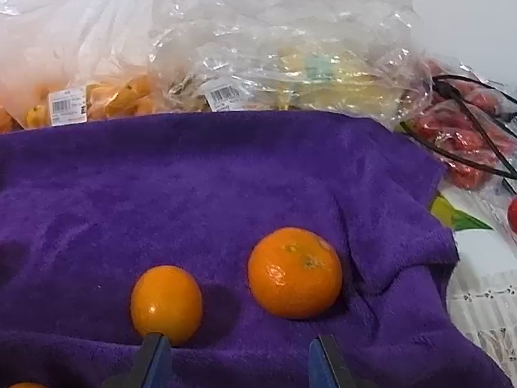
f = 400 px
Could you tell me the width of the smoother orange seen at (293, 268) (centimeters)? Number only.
4.1
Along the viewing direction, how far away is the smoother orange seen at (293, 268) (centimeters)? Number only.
16.5
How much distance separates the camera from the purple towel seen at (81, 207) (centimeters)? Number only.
26.2
